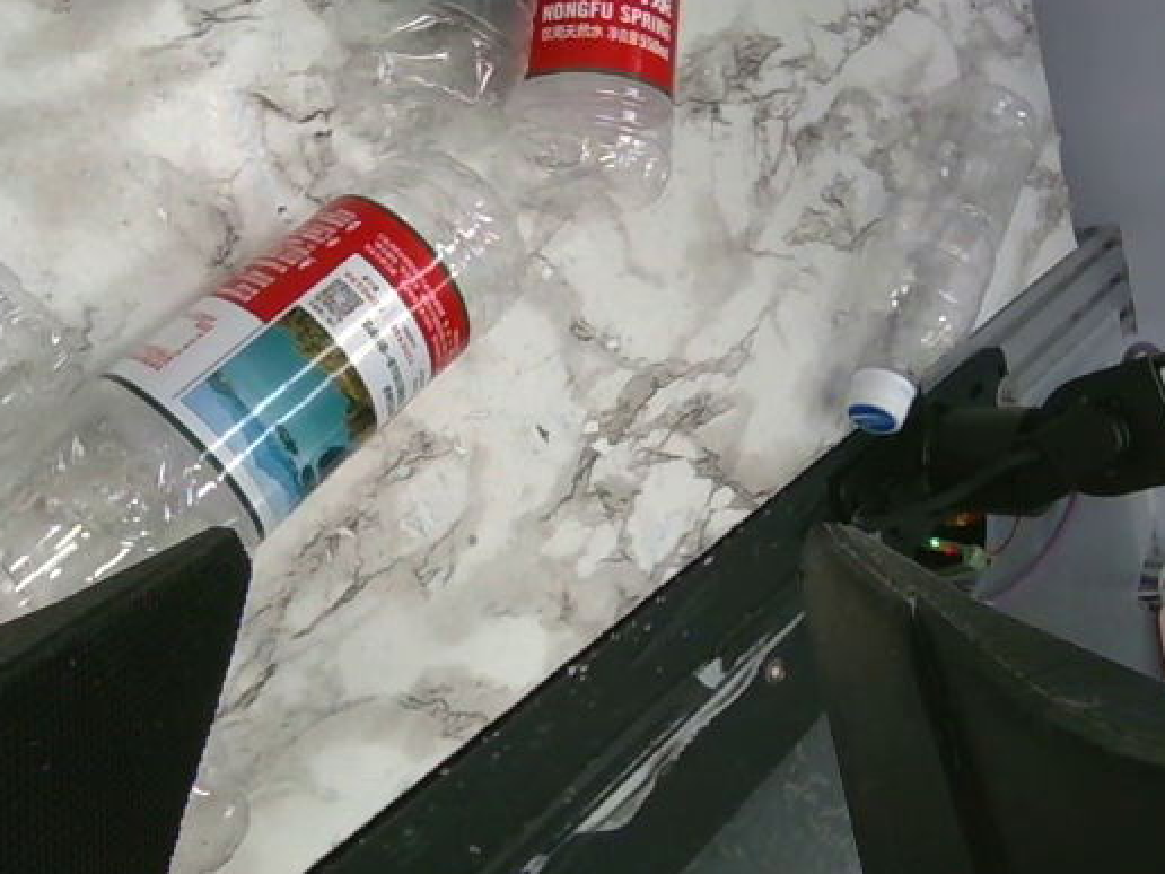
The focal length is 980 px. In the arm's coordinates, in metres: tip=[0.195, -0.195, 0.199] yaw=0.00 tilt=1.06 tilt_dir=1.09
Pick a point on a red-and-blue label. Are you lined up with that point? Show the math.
Red-and-blue label: pixel (281, 357)
Spot straight below the gripper: (207, 498)
Gap right in the image ≈ 0.019 m
Gap up in the image ≈ 0.037 m
Image right, in the arm's axes = (cos(yaw), sin(yaw)) = (cos(0.00), sin(0.00)) = (1.000, 0.000)
Image up, in the arm's axes = (-sin(yaw), cos(yaw)) = (0.000, 1.000)
Move = gap right × image right + gap up × image up = 0.019 × (1.000, 0.000) + 0.037 × (0.000, 1.000) = (0.019, 0.037) m
New position = tip + move = (0.195, -0.195) + (0.019, 0.037) = (0.214, -0.158) m
Length of the move = √(0.019² + 0.037²) = 0.042 m
Lined up (within 0.02 m)? 0.042 ≥ 0.02, so no
